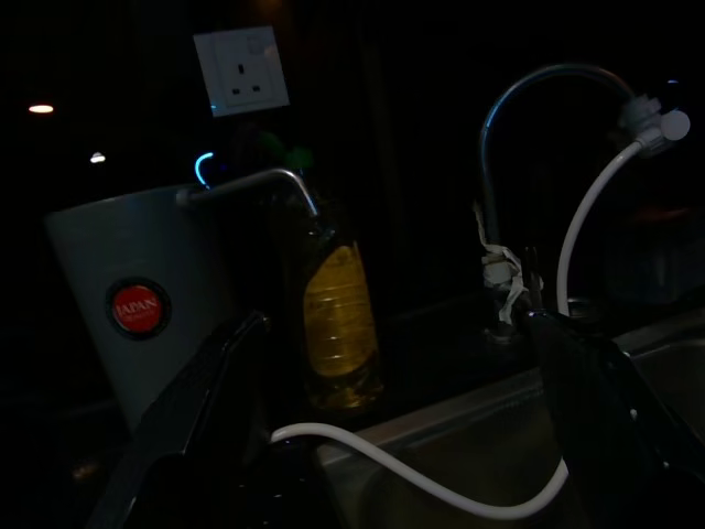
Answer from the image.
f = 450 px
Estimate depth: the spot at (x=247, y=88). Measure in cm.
45.1cm from the camera.
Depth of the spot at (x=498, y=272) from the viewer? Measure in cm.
I'd estimate 49.6cm.
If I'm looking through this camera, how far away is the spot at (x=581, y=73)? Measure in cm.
About 44.9cm.
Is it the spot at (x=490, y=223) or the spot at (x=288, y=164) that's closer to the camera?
The spot at (x=288, y=164) is closer.
